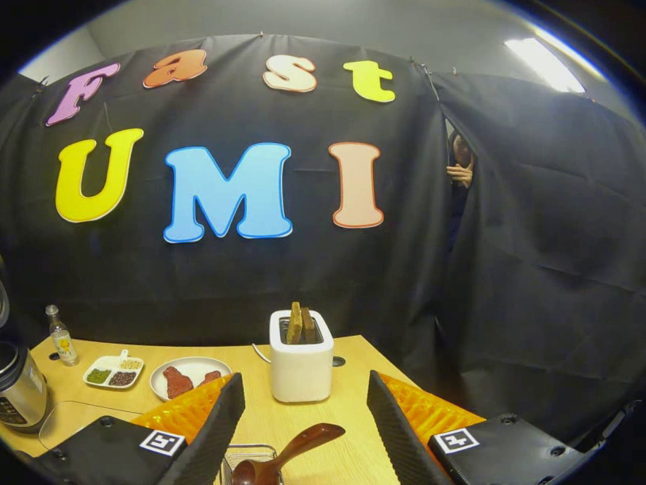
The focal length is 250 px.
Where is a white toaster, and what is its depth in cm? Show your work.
Location: (301, 362)
Edges: (271, 356), (332, 356)
Apparent size = 332 - 271 = 61 px
Actual size ≈ 10.4 cm
Distance from the camera = focal length * actual size / apparent size = 250 * 10.4 / 61 = 42.6 cm
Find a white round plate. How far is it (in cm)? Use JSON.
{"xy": [195, 366], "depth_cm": 56.3}
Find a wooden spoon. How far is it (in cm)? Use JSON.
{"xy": [315, 435], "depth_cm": 19.0}
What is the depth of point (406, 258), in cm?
81.7
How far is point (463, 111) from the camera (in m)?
0.60
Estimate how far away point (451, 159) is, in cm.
71.6
